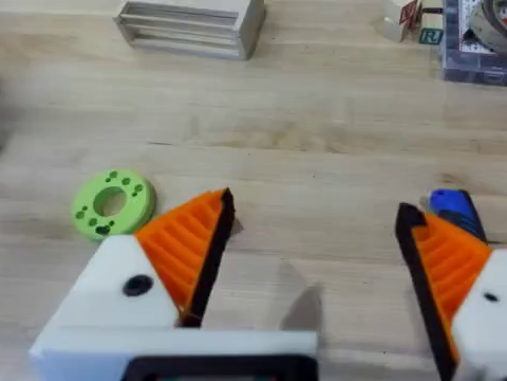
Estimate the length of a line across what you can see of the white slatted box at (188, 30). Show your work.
Actual size: about 19.7 cm
Opposite edges: (119, 30), (259, 30)
Size in the image = 259 - 119 = 140 px
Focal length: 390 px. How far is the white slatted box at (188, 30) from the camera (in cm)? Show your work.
Distance = focal length * actual size / size in the image = 390 * 19.7 / 140 = 54.9 cm
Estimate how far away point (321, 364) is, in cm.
37.8
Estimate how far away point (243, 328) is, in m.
0.394
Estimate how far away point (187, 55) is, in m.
0.566
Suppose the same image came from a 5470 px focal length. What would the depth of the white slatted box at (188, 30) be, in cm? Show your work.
Distance = focal length * actual size / size in the image = 5470 * 19.7 / 140 = 769.7 cm
